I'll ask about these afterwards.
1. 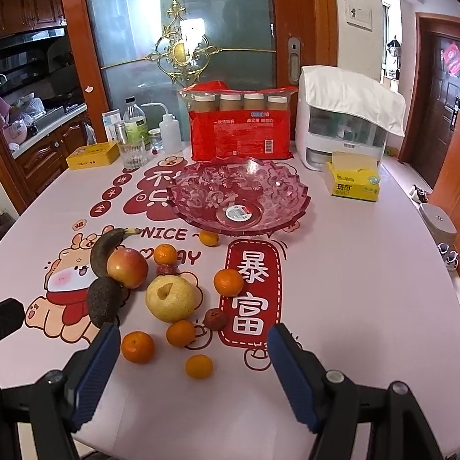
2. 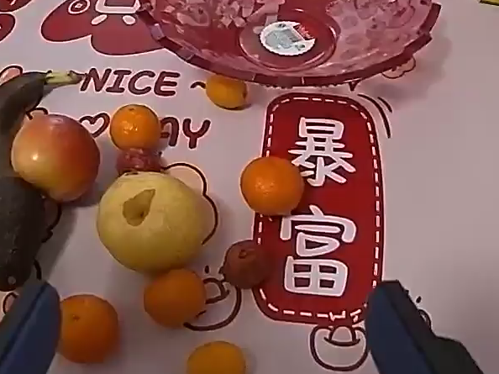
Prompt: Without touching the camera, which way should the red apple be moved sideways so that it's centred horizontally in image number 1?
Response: right

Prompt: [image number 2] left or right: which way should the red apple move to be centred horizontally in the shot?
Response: right

